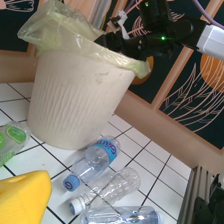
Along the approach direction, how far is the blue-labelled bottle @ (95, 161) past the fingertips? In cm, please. Around 28.1 centimetres to go.
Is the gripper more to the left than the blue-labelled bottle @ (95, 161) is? Nope
